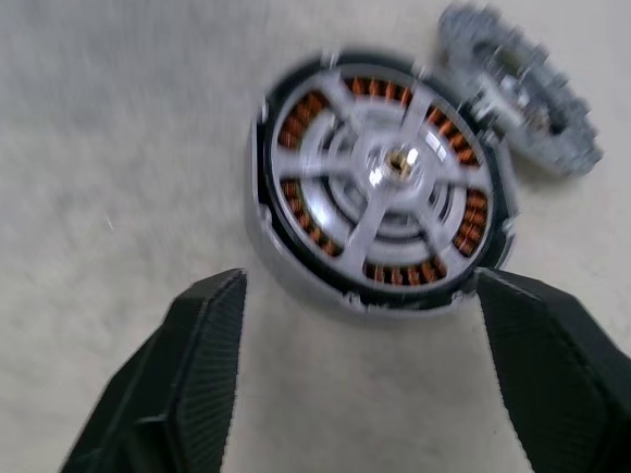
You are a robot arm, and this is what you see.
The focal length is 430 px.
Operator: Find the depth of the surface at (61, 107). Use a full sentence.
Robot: The z-distance from the camera to the surface at (61, 107) is 0.130m.
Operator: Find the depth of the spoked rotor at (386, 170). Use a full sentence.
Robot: The z-distance from the camera to the spoked rotor at (386, 170) is 0.139m.
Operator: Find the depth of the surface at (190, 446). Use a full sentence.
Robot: The z-distance from the camera to the surface at (190, 446) is 0.060m.
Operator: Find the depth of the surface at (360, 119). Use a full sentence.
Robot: The z-distance from the camera to the surface at (360, 119) is 0.142m.
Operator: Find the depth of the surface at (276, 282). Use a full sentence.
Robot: The z-distance from the camera to the surface at (276, 282) is 0.135m.
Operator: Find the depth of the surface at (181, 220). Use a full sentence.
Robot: The z-distance from the camera to the surface at (181, 220) is 0.132m.
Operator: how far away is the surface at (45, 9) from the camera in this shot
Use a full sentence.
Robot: The distance from the camera to the surface at (45, 9) is 0.136m.
